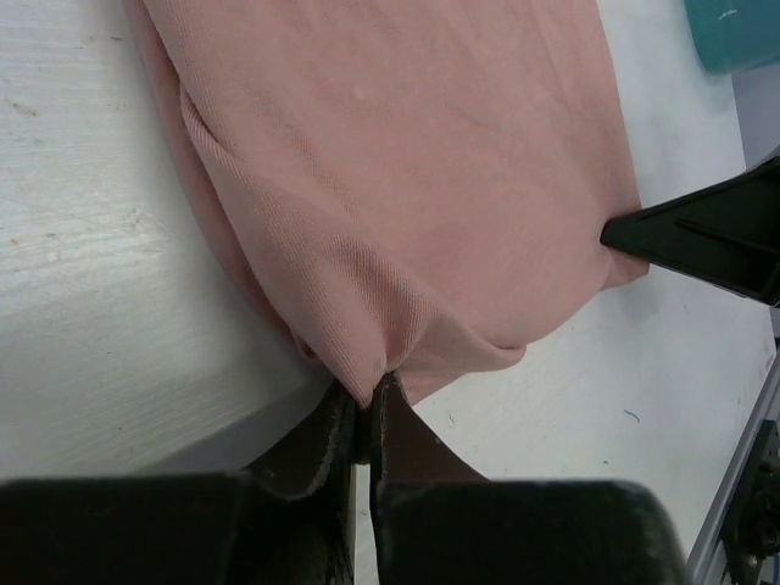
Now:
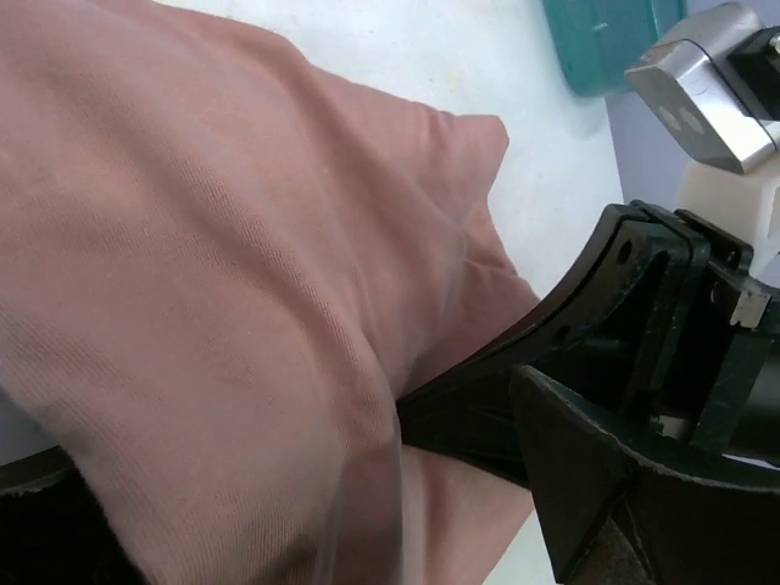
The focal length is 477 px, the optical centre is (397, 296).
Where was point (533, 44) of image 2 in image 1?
[669, 25]
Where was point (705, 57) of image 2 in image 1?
out of view
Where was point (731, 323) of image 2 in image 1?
out of view
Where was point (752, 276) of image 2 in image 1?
out of view
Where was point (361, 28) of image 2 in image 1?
out of view
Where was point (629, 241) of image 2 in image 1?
moved
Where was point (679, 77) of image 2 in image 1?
out of view
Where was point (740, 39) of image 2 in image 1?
out of view
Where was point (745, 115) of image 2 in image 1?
out of view
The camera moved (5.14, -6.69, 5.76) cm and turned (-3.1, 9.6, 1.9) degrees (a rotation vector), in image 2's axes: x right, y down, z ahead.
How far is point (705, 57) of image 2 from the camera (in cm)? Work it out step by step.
Same point in image 1: out of view, so can't triangulate
Estimated depth ≈ 12.3 cm
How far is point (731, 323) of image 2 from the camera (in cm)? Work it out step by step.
Same point in image 1: out of view, so can't triangulate
Estimated depth ≈ 12.1 cm
